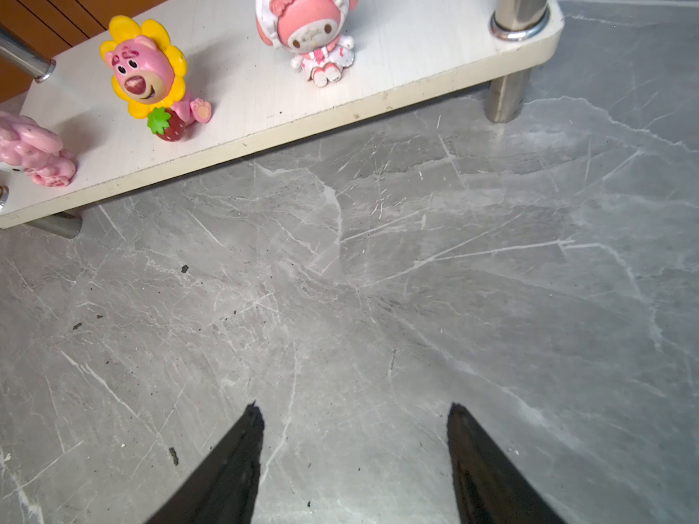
- Would lining up on the sunflower-faced figurine near <145, 68> mean heading right? Yes or no?
- No
- how far ahead of the gripper tips is the sunflower-faced figurine near <145, 68> along its axis
(Unit: centimeters)
- 15.5 cm from the fingertips.
- The white-pink figurine near <308, 36> is the target. How far do I shift sideways and vertically to align? (Unit: centimeters)
- 2.3 cm left and 11.5 cm up to line up with the white-pink figurine near <308, 36>.
- Estimate the sideways and vertical offset of the pink-white figurine near <17, 145> from the gripper's line of sight. (Unit: centimeters)
- The move is 24.1 cm left and 5.7 cm up.
